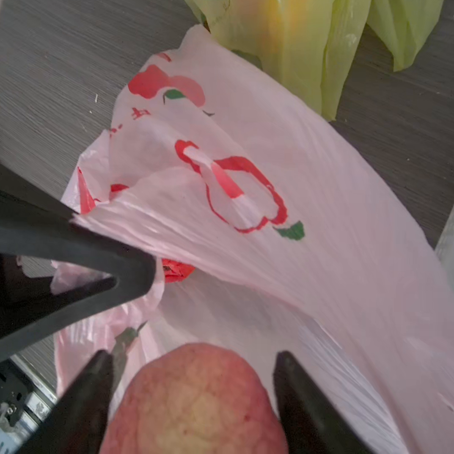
1. Give me the range from the camera to the peach located at (197,403). No need to be exact.
7 cm
